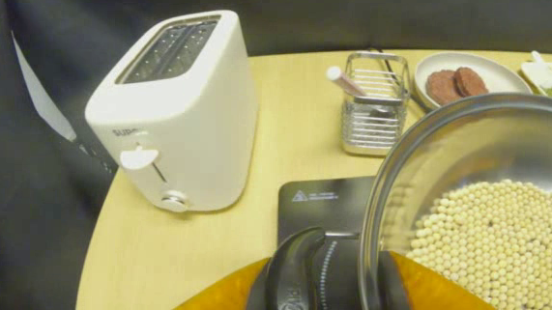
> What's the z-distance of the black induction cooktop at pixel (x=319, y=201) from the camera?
0.303 metres
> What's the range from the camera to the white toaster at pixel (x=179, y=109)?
0.249 metres
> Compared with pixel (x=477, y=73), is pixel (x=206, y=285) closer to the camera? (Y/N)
Y
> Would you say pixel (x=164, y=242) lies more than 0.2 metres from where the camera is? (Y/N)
Y
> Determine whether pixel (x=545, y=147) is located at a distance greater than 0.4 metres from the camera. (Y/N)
N
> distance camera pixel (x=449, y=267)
0.165 metres
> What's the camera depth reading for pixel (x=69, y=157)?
0.614 metres
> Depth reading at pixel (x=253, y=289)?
0.119 metres
